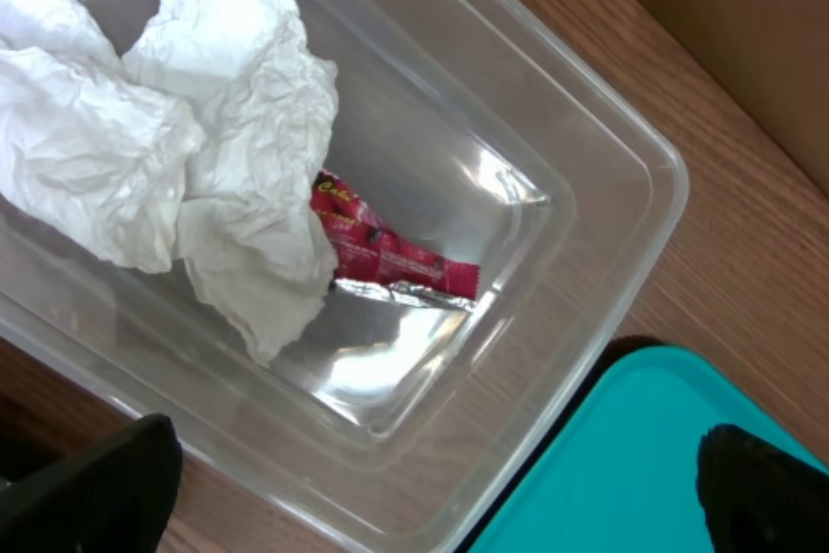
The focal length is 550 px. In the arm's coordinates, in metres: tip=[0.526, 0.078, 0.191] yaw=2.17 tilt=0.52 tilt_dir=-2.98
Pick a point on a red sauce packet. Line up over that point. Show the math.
Red sauce packet: pixel (382, 260)
Spot straight below the gripper: (351, 321)
Error right in the image ≈ 0.011 m
Error up in the image ≈ 0.032 m
Image right, in the arm's axes = (cos(yaw), sin(yaw)) = (cos(2.17), sin(2.17)) = (-0.564, 0.826)
Image up, in the arm's axes = (-sin(yaw), cos(yaw)) = (-0.826, -0.564)
Move = error right × image right + error up × image up = 0.011 × (-0.564, 0.826) + 0.032 × (-0.826, -0.564) = (-0.033, -0.009) m
New position = tip + move = (0.526, 0.078) + (-0.033, -0.009) = (0.493, 0.069) m
Length of the move = √((-0.033)² + (-0.009)²) = 0.034 m
Lined up already (within 0.02 m)? 0.034 ≥ 0.02, so no
